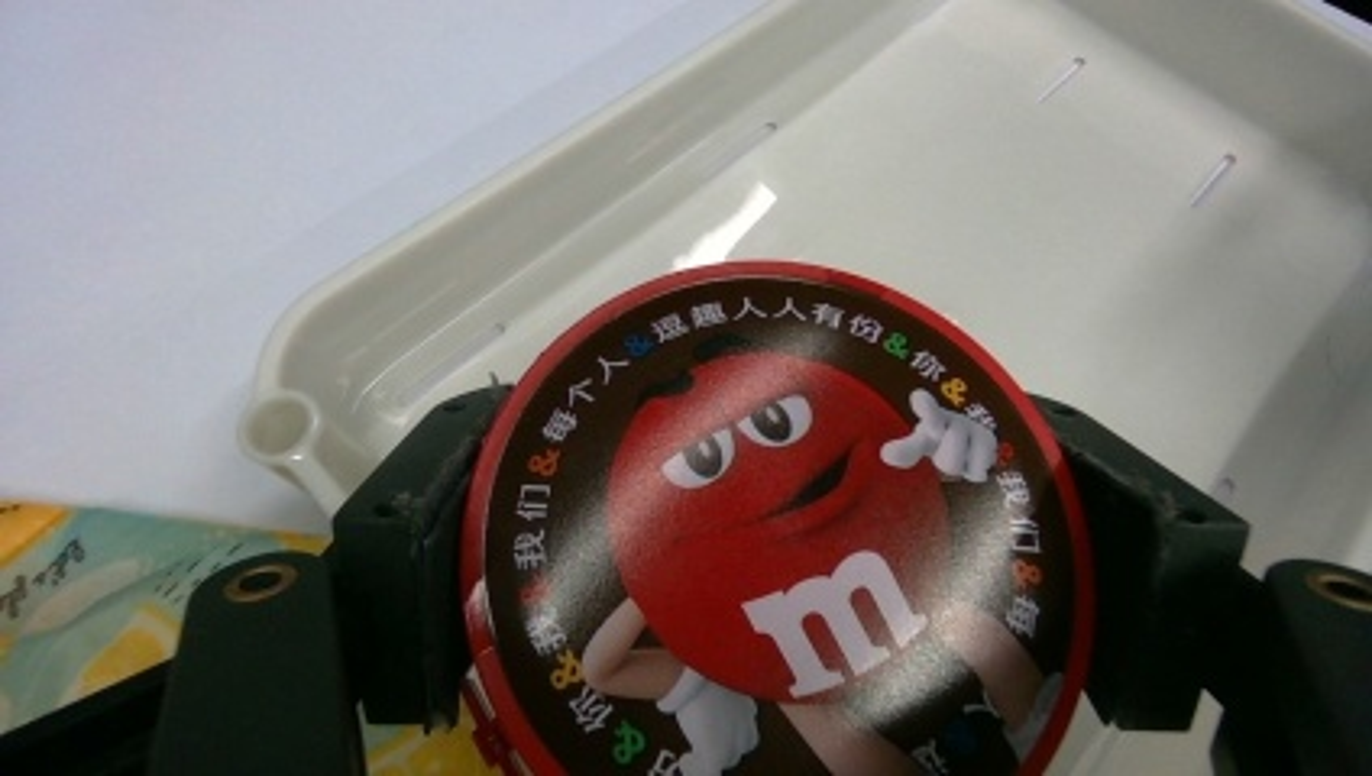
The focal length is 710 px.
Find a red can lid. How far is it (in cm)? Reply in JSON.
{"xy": [778, 557], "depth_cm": 7.1}
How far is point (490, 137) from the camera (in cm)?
22.9
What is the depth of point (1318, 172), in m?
0.249
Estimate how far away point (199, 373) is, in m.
0.188
